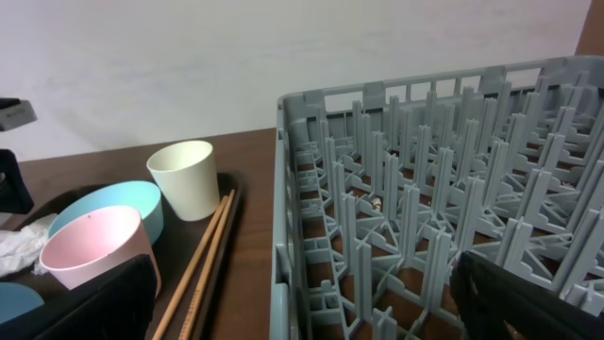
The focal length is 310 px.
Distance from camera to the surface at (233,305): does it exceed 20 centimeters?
yes

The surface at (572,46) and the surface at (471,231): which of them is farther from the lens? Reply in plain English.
the surface at (572,46)

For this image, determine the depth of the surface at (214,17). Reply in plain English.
I'd say 50.9 centimeters.

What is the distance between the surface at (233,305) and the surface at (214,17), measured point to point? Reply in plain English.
They're about 45.0 centimeters apart.

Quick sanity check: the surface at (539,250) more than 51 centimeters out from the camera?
no

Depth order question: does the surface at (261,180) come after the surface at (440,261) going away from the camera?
yes

